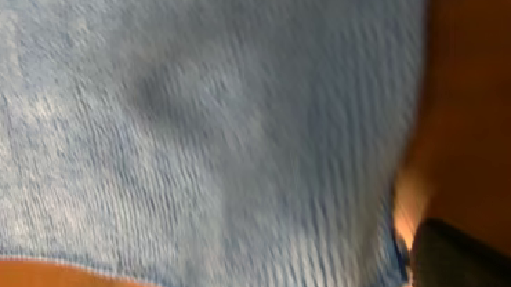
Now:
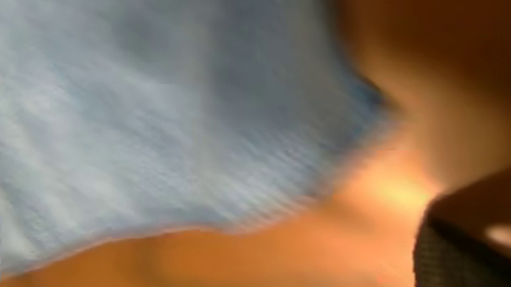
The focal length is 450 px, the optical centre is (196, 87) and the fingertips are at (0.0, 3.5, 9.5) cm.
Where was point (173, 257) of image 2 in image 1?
out of view
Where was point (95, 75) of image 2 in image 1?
[109, 108]
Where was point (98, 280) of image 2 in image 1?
out of view
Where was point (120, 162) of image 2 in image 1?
[103, 200]
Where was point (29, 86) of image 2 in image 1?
[24, 85]
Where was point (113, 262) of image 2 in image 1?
[51, 284]
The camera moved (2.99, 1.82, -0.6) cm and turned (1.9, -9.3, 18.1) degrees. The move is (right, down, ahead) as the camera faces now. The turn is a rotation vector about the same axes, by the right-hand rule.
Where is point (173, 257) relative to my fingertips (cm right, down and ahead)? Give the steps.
Same point in image 1: out of view, so can't triangulate
Depth ≈ 14.1 cm
Right of the camera = (x - centre x) · depth / focal length = (173 - 196) · 14.1 / 450 = -0.7 cm
Down from the camera = (y - centre y) · depth / focal length = (257 - 87) · 14.1 / 450 = 5.3 cm
From the fingertips = (right, down, depth) - fingertips = (-0.7, 5.3, 14.1) - (0.0, 3.5, 9.5) = (-0.7, 1.8, 4.6) cm
Would closing now pinch that exact spot? no
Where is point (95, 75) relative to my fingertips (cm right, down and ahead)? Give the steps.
Same point in image 1: (109, 108)
Lens distortion: small
With the camera's turn undone = (109, 108) rotated by (-1.9, 9.3, -18.1) degrees = (195, 137)
Shift in x = 195 - 95 = 100 px
Pixels from centre = 195 - 196 = -1 px
Depth = (focal length · move right - pixels from centre · move ahead) / shift = (450 · 2.99 - (-1) · (-0.6)) / 100 = (1345.5 - 0.6) / 100 = 1344.9 / 100 = 13.4 cm
Right of the camera = (x - centre x) · depth / focal length = (95 - 196) · 13.4 / 450 = -3.0 cm
Down from the camera = (y - centre y) · depth / focal length = (75 - 87) · 13.4 / 450 = -0.4 cm
From the fingertips = (right, down, depth) - fingertips = (-3.0, -0.4, 13.4) - (0.0, 3.5, 9.5) = (-3.0, -3.9, 3.9) cm
Would closing now pinch that exact spot? no
